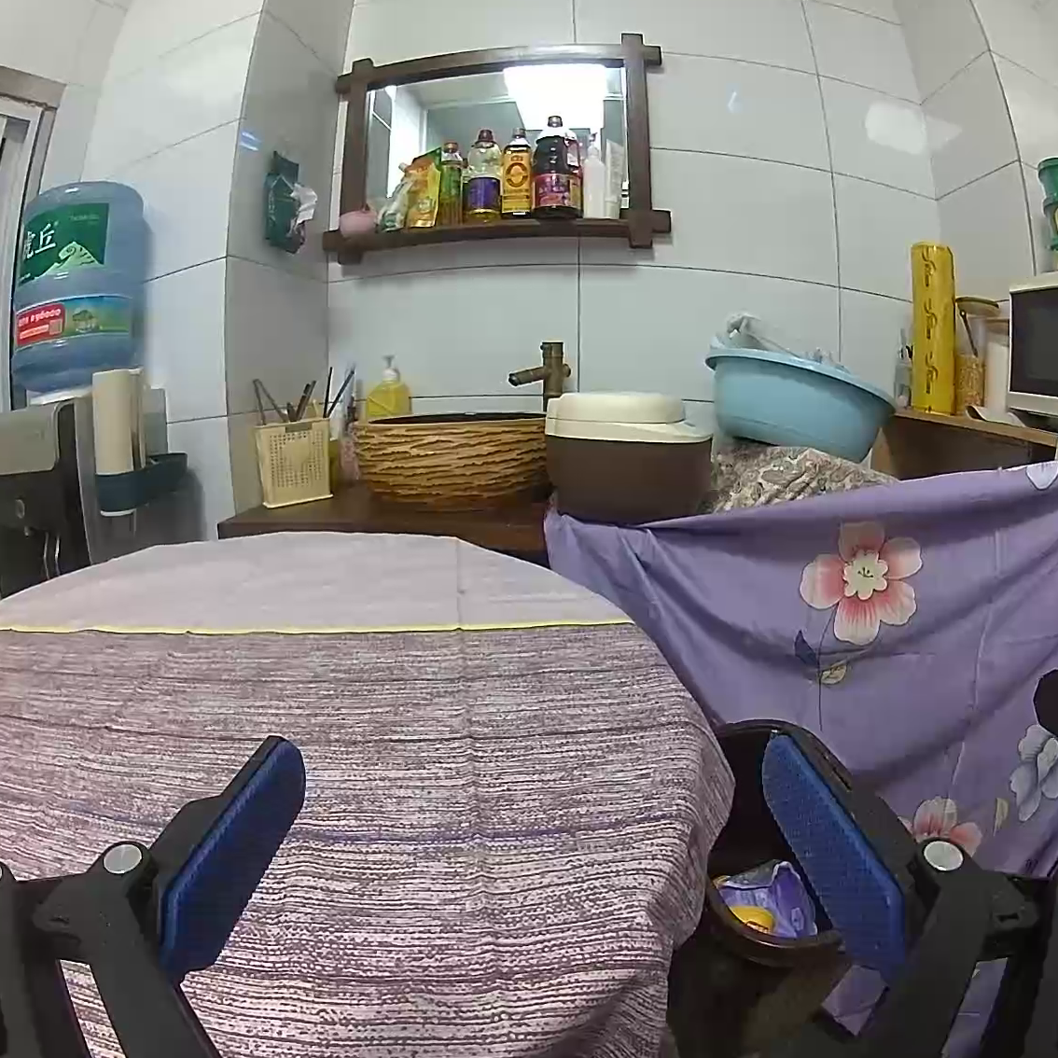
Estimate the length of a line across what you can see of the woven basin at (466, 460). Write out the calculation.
True size ≈ 14.5 cm
Edge pixels: (449, 414), (453, 507)
Size in pixels = sqrt((453 - 449)^2 + (507 - 414)^2) = 93 px
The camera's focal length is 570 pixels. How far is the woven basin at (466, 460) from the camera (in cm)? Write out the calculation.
Distance from the camera = focal length * true size / size in pixels = 570 * 14.5 / 93 = 88.9 cm
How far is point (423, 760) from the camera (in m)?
0.309
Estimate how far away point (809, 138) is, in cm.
92.5
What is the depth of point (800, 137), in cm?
92.8
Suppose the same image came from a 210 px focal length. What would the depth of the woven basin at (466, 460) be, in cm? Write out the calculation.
Distance from the camera = focal length * true size / size in pixels = 210 * 14.5 / 93 = 32.7 cm
